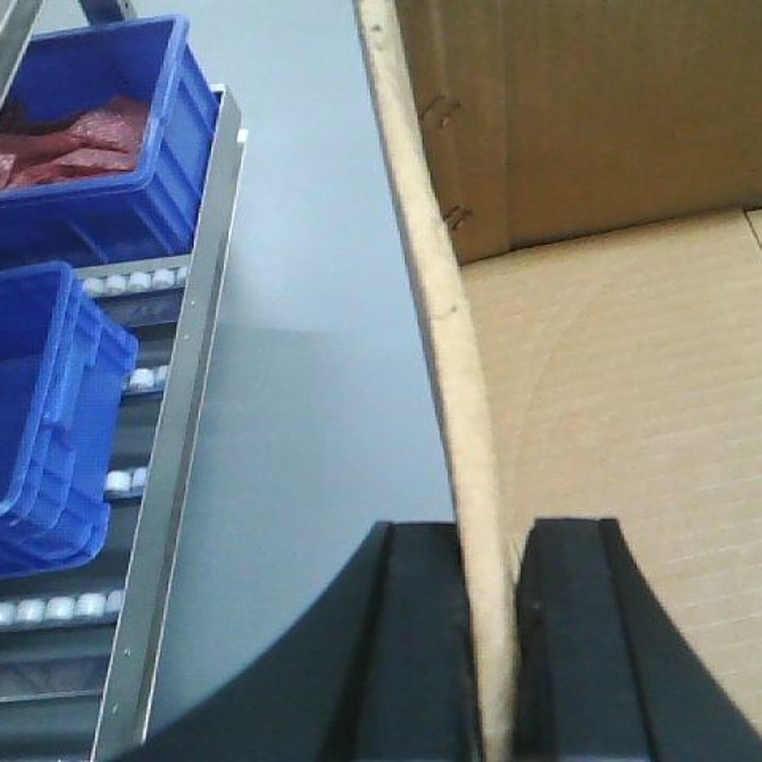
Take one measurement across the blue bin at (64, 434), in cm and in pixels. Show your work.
Real size ≈ 37.6 cm
Edges: (64, 264), (64, 567)
Apparent size = 567 - 264 = 303 px
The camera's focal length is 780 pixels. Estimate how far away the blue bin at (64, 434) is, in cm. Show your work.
Distance from the camera = focal length * real size / apparent size = 780 * 37.6 / 303 = 96.8 cm
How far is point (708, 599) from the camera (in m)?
0.274
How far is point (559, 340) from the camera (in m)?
0.327
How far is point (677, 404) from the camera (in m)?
0.310
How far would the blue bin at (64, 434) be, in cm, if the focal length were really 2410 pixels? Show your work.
Distance from the camera = focal length * real size / apparent size = 2410 * 37.6 / 303 = 299.1 cm
